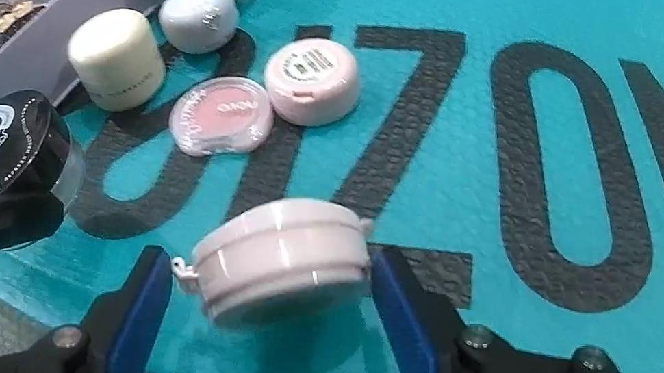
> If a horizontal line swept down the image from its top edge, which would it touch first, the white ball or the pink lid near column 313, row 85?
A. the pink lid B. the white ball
B. the white ball
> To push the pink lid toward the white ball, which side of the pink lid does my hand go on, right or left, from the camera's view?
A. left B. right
B. right
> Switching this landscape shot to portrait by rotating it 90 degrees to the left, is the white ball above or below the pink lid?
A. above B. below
B. below
